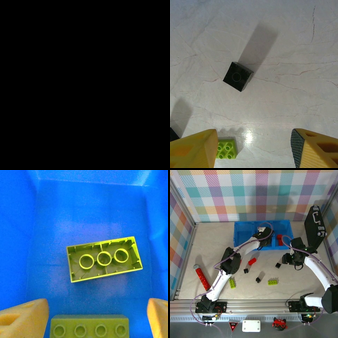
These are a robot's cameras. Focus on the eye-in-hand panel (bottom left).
Operator: From the tips of the fingers, how far forward along the approach axis is the upturned lime lego at (104, 258)? (Unit: centimeters) Just the number.
Robot: 4.5
Operator: Which vertical way does the arm shift, in its camera's picture, to aim straight at the upturned lime lego at (104, 258)?
Robot: up
